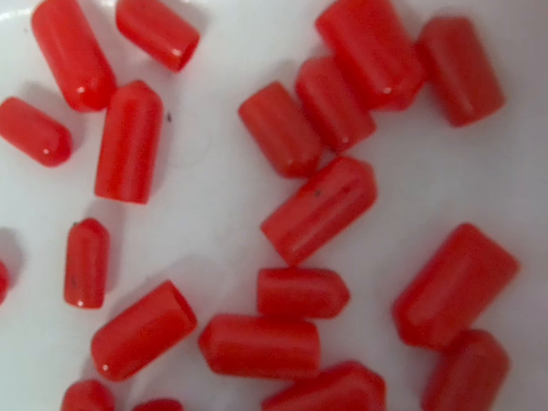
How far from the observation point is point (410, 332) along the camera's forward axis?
0.093m

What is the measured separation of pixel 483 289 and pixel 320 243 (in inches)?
1.24

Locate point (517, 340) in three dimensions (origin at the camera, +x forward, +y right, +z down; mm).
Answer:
(98, 46, 25)

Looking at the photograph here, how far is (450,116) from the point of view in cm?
9.5

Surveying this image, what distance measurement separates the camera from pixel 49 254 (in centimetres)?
8.9

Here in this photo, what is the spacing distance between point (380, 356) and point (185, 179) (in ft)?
0.180

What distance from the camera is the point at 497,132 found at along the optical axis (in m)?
0.098

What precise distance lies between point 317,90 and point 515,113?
0.038 meters

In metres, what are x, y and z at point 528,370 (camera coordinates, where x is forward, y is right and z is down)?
(0.097, 0.048, 0.031)

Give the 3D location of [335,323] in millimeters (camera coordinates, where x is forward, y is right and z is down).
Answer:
(96, 12, 24)

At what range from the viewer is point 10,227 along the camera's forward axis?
8.8 centimetres

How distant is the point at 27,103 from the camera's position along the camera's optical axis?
0.286 feet

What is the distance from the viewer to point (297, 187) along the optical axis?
9.6cm

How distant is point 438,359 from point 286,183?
47mm

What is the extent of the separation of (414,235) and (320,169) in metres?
0.024

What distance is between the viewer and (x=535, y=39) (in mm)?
92

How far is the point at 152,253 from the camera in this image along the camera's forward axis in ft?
0.303

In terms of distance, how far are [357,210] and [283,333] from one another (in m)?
0.027
